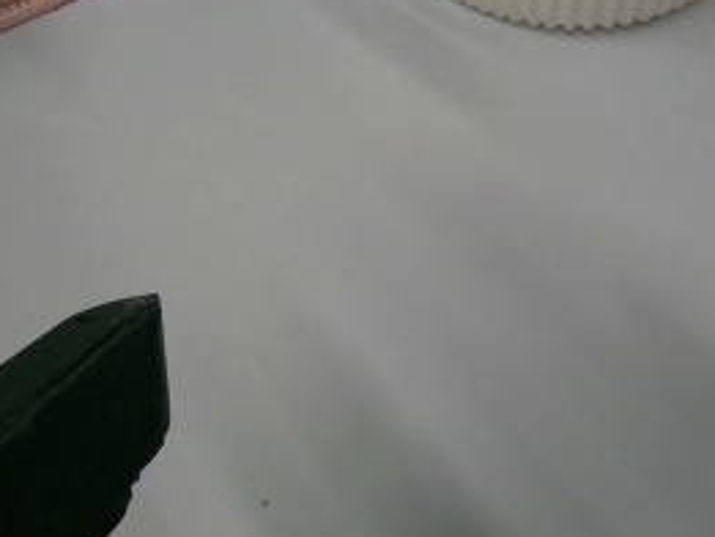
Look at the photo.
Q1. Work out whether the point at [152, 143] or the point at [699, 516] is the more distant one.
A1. the point at [152, 143]

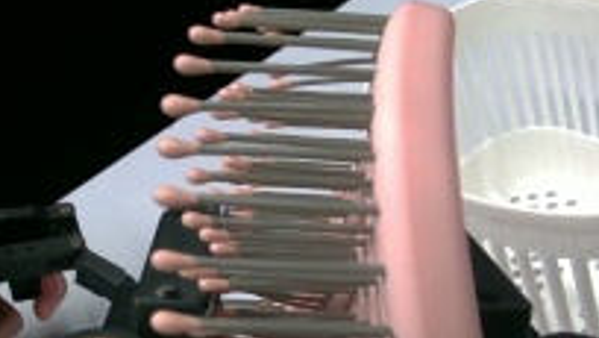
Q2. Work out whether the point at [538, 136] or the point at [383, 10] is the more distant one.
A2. the point at [383, 10]

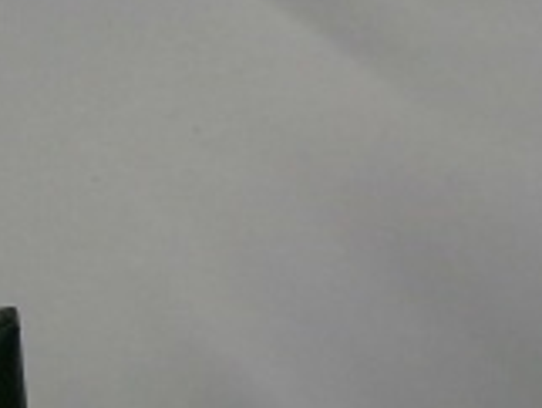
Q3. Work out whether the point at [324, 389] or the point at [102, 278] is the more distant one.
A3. the point at [102, 278]

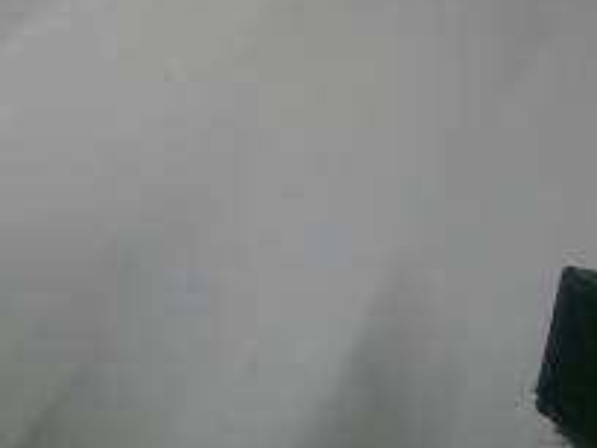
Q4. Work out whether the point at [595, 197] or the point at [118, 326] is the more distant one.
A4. the point at [595, 197]

